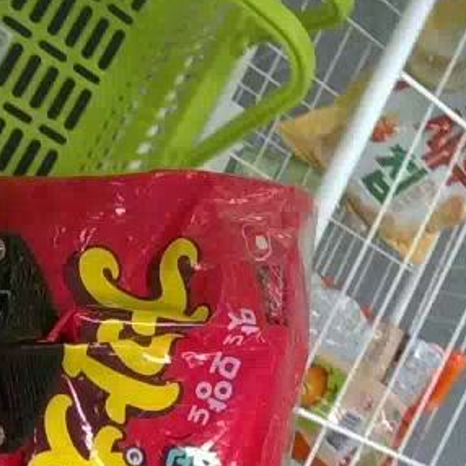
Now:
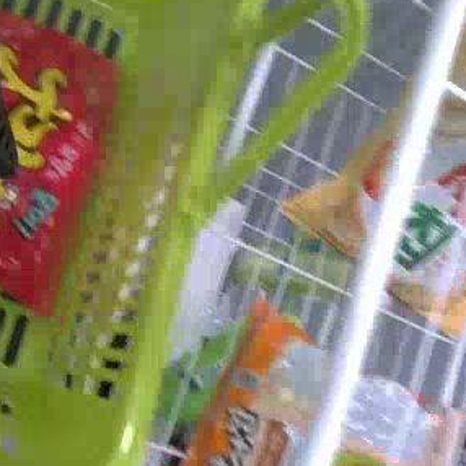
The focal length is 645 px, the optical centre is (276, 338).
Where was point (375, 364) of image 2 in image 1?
[340, 279]
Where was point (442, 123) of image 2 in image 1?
[427, 75]
